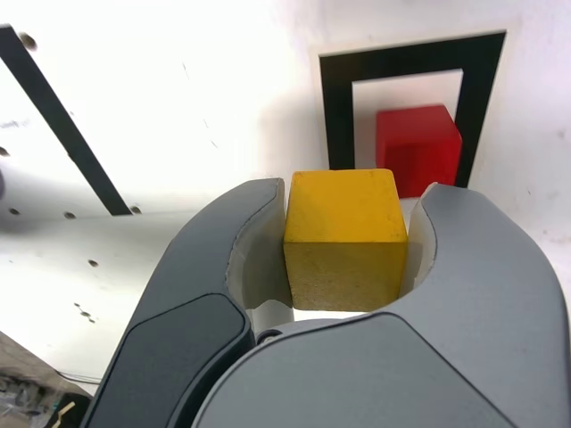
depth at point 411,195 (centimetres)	20.6
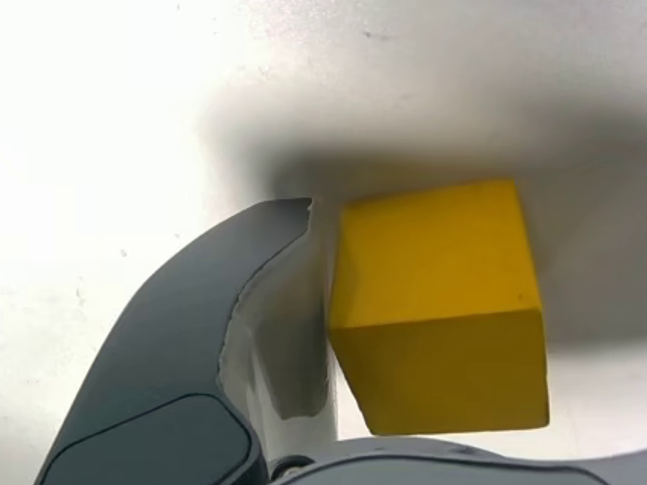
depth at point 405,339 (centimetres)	11.2
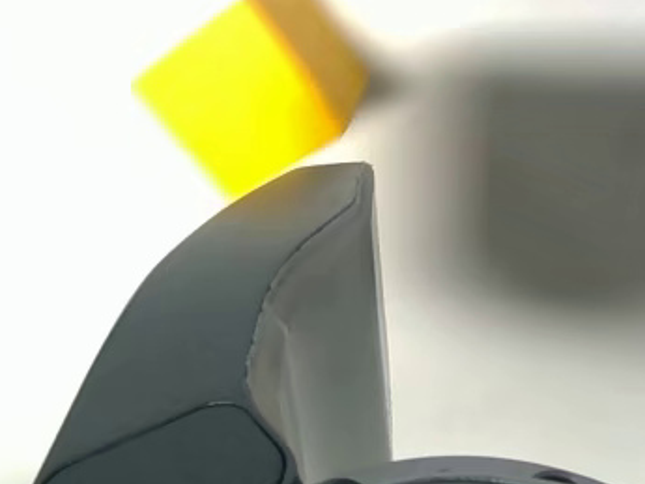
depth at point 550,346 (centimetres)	25.0
